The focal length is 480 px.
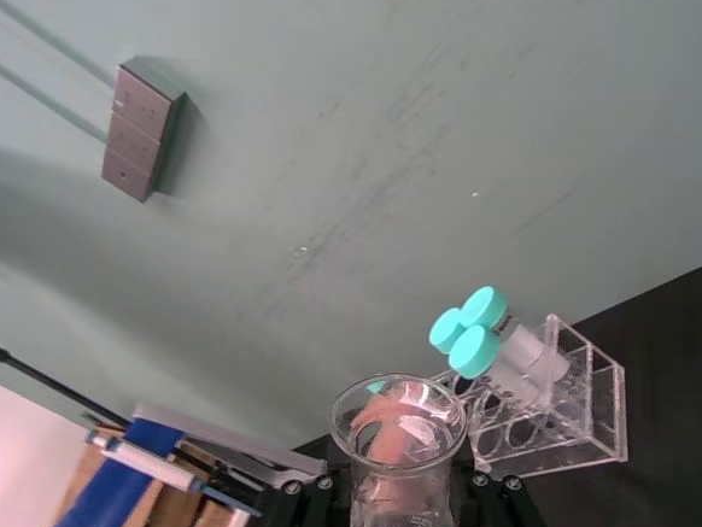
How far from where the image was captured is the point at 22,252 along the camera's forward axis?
51.28 inches

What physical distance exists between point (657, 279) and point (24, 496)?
9.490 feet

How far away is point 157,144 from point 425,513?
769mm

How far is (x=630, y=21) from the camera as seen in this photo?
0.485 m

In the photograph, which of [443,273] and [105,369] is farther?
[105,369]

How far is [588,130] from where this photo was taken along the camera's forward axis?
574mm

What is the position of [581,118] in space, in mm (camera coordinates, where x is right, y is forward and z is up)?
(279, 567, 175)

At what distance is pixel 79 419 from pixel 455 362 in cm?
275.5

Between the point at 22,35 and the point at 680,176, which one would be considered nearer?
the point at 680,176

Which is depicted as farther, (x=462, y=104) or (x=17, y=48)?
(x=17, y=48)

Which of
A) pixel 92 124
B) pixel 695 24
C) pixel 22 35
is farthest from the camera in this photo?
pixel 92 124

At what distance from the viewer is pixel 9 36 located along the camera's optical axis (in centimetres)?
77.5

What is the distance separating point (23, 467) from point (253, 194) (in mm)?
2418

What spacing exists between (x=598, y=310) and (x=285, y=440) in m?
1.235

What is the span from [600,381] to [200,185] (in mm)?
739

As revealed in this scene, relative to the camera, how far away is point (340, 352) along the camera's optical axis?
1.119 meters

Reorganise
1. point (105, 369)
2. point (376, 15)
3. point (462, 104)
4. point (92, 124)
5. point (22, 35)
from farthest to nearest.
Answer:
point (105, 369)
point (92, 124)
point (22, 35)
point (462, 104)
point (376, 15)

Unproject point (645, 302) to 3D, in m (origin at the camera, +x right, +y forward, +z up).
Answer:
(0.229, 0.360, -0.030)

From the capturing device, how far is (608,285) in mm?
721

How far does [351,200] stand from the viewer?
0.781 m

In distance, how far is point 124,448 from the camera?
0.601m

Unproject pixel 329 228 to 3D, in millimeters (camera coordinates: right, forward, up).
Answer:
(-37, 842, 62)

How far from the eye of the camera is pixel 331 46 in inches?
24.16
